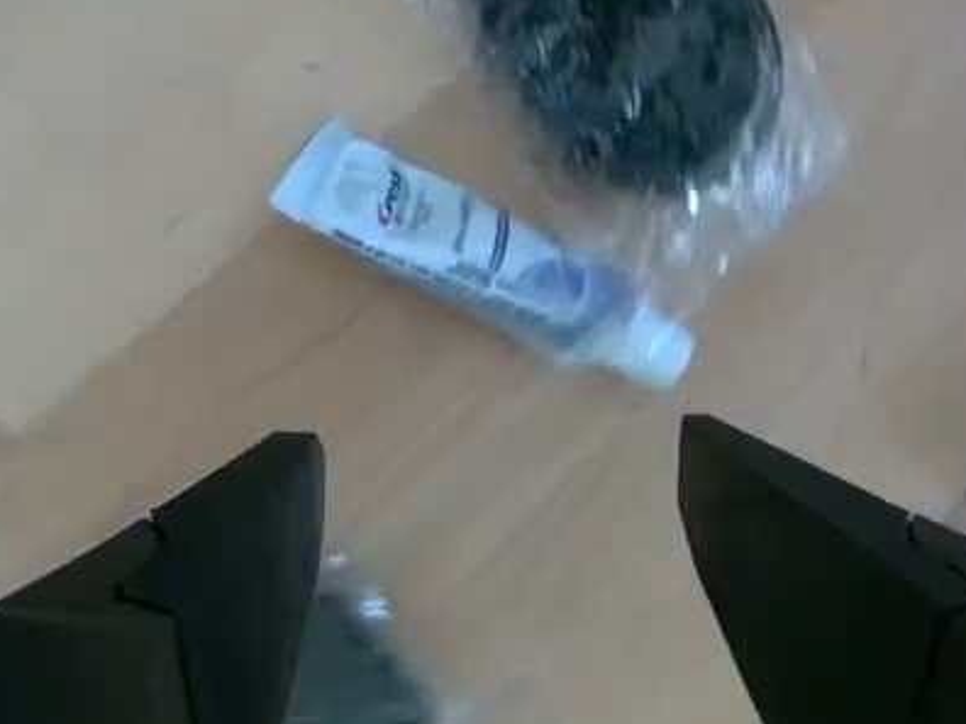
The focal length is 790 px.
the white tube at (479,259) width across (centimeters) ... 2
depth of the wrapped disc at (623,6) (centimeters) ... 19
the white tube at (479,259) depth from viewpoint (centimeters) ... 16
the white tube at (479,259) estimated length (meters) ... 0.10
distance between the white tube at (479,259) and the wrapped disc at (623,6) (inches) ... 3
